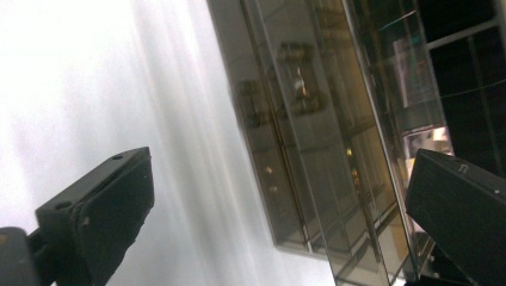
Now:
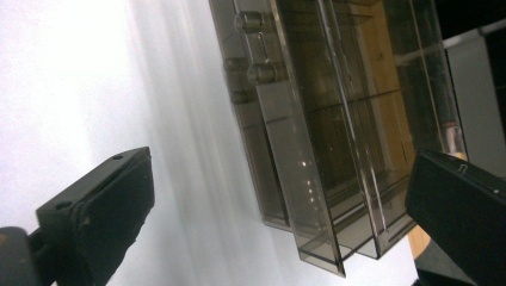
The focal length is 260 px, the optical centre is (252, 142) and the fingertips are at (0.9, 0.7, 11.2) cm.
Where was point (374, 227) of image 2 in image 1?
[410, 247]
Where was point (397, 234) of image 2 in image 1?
[425, 252]
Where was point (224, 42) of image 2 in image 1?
[231, 65]
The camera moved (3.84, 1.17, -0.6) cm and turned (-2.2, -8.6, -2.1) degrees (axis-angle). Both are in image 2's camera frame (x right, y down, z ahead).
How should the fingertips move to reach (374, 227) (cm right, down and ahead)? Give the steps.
Same point in image 1: (410, 247)
Lens distortion: small
Corrected for the turn = (410, 247) rotated by (2.2, 8.6, 2.1) degrees = (462, 253)
Disparity in x = 462 - 374 = 88 px
Pixels from centre = 462 - 252 = 210 px
Depth = (focal length × move right - pixels from centre × move ahead) / disparity = (260 × 3.84 - 210 × (-0.6)) / 88 = (998.4 - (-126)) / 88 = 1124.4 / 88 = 12.8 cm
Right of the camera = (x - centre x) × depth / focal length = (374 - 252) × 12.8 / 260 = 6.0 cm
Down from the camera = (y - centre y) × depth / focal length = (227 - 142) × 12.8 / 260 = 4.2 cm
From the fingertips = (right, down, depth) - fingertips = (6.0, 4.2, 12.8) - (0.9, 0.7, 11.2) = (5.1, 3.5, 1.6) cm
Would the fingertips close on that exact spot? no
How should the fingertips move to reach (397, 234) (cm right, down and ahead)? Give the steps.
Same point in image 1: (425, 252)
Lens distortion: small
Corrected for the turn = (425, 252) rotated by (2.2, 8.6, 2.1) degrees = (480, 261)
Disparity in x = 480 - 397 = 83 px
Pixels from centre = 480 - 252 = 228 px
Depth = (focal length × move right - pixels from centre × move ahead) / disparity = (260 × 3.84 - 228 × (-0.6)) / 83 = (998.4 - (-136.8)) / 83 = 1135.2 / 83 = 13.7 cm
Right of the camera = (x - centre x) × depth / focal length = (397 - 252) × 13.7 / 260 = 7.6 cm
Down from the camera = (y - centre y) × depth / focal length = (234 - 142) × 13.7 / 260 = 4.8 cm
From the fingertips = (right, down, depth) - fingertips = (7.6, 4.8, 13.7) - (0.9, 0.7, 11.2) = (6.7, 4.1, 2.5) cm
Would the fingertips close on that exact spot? no
